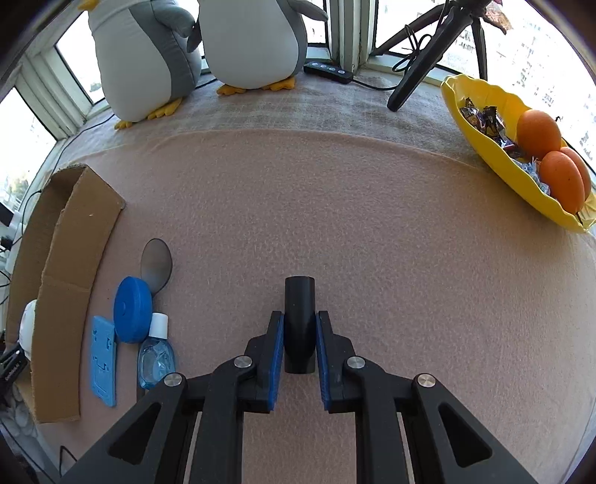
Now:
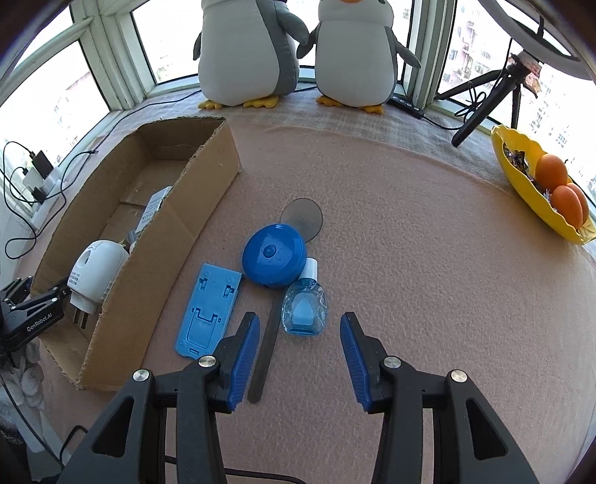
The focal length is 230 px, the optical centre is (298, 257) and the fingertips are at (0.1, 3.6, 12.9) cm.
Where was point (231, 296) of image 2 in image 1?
[110, 348]
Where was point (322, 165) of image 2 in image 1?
[192, 182]
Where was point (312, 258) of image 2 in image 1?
[159, 312]
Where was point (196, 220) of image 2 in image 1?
[84, 276]
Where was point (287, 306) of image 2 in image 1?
[140, 363]
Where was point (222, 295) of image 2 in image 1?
[106, 347]
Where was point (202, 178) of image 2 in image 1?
[73, 239]
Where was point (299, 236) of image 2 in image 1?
[146, 289]
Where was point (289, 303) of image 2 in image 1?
[140, 361]
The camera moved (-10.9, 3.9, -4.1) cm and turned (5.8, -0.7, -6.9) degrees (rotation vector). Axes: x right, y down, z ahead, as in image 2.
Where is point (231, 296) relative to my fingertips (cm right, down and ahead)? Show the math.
In image 1: (110, 348)
Lens distortion: too large to triangulate
Depth ≈ 16.4 cm
Right of the camera ≈ -5.0 cm
Down from the camera ≈ 2.9 cm
From the fingertips = (right, down, depth) − fingertips = (-5.0, 2.9, 16.4) − (0.1, 3.6, 12.9) = (-5.1, -0.7, 3.5) cm
Is that point where the fingertips would close? no
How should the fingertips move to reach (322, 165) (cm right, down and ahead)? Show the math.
In image 1: (192, 182)
Lens distortion: too large to triangulate
Depth ≈ 23.0 cm
Right of the camera ≈ 2.5 cm
Down from the camera ≈ -9.8 cm
From the fingertips = (right, down, depth) − fingertips = (2.5, -9.8, 23.0) − (0.1, 3.6, 12.9) = (2.4, -13.4, 10.1) cm
Is that point where the fingertips would close? no
